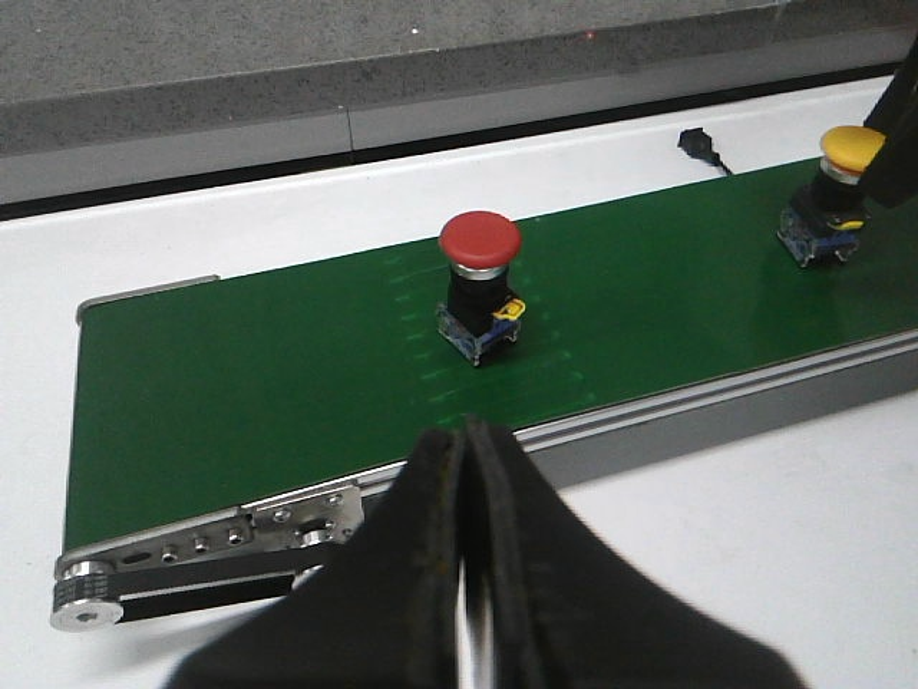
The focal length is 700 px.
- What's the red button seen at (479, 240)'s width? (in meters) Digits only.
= 0.037
